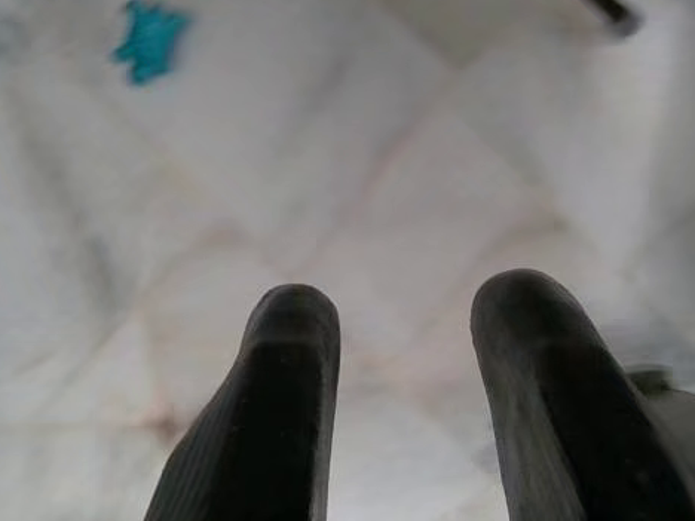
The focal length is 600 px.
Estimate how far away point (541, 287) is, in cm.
9.7
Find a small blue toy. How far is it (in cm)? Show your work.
Position in the image: (147, 46)
Edge pixels: (139, 84), (160, 3)
Apparent size = √((160 - 139)² + (84 - 3)²) = 84 px
Real size ≈ 10.5 cm
Depth = focal length · real size / apparent size = 600 · 10.5 / 84 = 75.0 cm
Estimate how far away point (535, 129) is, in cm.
64.3
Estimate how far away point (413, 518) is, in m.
0.647
